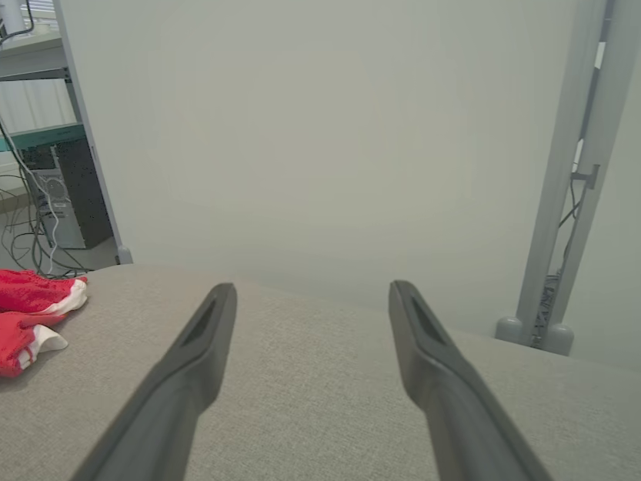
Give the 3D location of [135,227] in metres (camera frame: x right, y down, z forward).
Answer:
(-0.484, -0.034, 0.977)

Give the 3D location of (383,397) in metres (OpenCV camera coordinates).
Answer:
(0.052, 0.130, 0.309)

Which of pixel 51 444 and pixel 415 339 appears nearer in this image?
pixel 415 339

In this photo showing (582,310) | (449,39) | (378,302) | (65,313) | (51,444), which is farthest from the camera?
(378,302)

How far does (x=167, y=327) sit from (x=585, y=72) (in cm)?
60.6

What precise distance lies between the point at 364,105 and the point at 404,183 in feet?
0.470

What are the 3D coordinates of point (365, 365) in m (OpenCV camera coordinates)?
(0.041, 0.116, 0.350)

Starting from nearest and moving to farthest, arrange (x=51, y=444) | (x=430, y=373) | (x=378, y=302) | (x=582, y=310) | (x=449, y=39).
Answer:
(x=430, y=373)
(x=51, y=444)
(x=449, y=39)
(x=582, y=310)
(x=378, y=302)

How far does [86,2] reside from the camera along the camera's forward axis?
78.1 centimetres

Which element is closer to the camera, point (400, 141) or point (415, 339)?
point (415, 339)

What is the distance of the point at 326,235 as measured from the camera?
0.746 metres

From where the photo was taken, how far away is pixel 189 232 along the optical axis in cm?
90.1

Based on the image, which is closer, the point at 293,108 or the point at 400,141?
the point at 400,141

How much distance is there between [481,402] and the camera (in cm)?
7.0

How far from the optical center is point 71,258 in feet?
5.085

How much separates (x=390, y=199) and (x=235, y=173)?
1.069 ft

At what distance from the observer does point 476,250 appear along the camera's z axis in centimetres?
63.6

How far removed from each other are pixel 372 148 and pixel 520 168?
226mm

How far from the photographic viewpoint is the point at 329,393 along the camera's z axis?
12.36 inches

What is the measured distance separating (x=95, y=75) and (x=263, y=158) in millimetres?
453

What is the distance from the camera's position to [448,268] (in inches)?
26.27

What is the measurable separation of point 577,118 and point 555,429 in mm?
424

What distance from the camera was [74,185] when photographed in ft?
5.210
